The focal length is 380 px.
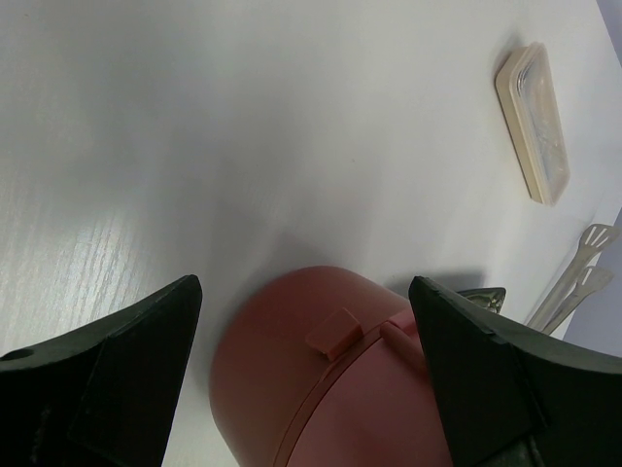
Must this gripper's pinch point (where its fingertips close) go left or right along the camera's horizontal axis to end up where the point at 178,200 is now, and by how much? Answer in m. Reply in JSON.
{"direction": "left", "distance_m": 0.068}

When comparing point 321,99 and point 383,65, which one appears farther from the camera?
point 383,65

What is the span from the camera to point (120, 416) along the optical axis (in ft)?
0.283

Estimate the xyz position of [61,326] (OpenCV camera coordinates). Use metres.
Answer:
(-0.122, 0.043, 0.182)

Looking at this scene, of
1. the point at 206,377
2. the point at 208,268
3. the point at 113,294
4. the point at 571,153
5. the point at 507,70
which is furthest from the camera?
the point at 571,153

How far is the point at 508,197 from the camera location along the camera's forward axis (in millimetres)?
421

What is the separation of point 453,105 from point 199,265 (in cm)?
24.1

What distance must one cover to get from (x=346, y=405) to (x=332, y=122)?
16.7 centimetres

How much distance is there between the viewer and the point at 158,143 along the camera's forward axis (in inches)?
7.25

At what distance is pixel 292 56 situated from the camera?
0.699 ft

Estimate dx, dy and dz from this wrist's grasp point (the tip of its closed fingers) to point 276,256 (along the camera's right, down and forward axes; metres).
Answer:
(-0.022, -0.007, 0.100)

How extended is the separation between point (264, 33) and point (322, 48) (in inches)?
1.53

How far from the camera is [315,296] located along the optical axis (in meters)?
0.229

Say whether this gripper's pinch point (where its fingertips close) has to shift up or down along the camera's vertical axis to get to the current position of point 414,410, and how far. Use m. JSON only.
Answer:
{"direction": "down", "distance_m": 0.053}

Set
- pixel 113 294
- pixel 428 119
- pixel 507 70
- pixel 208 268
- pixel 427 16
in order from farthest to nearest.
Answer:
pixel 507 70 > pixel 428 119 > pixel 427 16 > pixel 208 268 > pixel 113 294

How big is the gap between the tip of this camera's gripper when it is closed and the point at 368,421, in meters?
0.066

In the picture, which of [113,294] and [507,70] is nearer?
[113,294]

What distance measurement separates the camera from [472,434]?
0.096 metres

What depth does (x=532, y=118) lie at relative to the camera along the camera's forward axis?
360 millimetres

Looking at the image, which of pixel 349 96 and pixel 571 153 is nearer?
pixel 349 96

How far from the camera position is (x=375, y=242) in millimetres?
305

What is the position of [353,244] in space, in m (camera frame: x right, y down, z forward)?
(0.031, 0.006, 0.290)

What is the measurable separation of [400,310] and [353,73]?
0.495ft

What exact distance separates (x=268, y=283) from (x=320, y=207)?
6.2 cm

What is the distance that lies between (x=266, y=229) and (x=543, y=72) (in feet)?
0.976

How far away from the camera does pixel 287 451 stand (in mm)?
171

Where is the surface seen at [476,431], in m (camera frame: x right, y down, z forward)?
(0.041, 0.048, 0.093)
